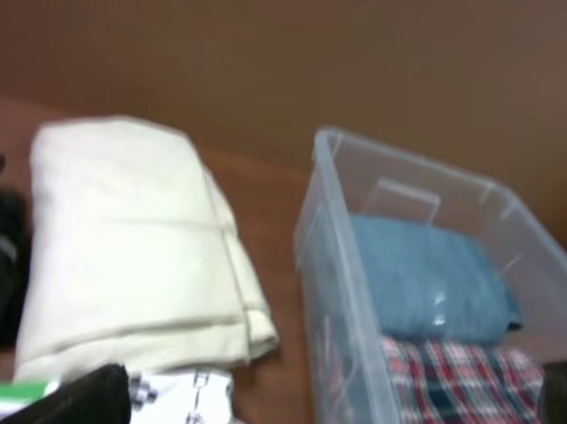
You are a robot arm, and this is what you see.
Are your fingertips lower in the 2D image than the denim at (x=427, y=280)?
Yes.
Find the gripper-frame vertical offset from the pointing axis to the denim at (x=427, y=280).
Down by 0.161 m.
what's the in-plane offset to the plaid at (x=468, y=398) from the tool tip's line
Right by 0.109 m, down by 0.204 m.
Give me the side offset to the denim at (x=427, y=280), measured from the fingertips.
Right by 0.092 m.
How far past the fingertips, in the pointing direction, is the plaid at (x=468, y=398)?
0.184 m.
